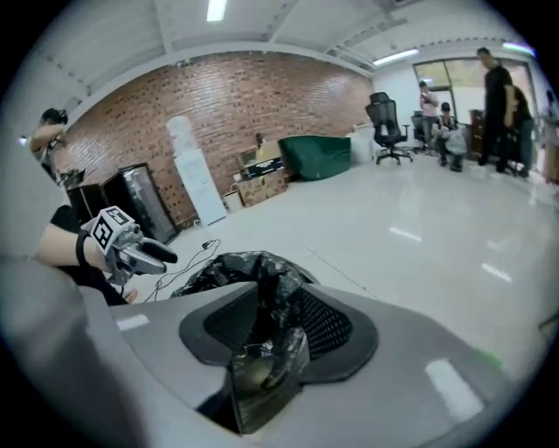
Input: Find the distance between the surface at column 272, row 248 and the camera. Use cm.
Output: 76.6 cm.
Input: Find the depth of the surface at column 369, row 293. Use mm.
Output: 364 mm.
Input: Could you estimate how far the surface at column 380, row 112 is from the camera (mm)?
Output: 1362 mm.
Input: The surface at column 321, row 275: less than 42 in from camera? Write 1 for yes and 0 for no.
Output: 1
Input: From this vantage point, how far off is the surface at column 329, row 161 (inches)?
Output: 68.0 in.
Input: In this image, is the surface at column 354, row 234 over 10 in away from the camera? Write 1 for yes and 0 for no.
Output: 1
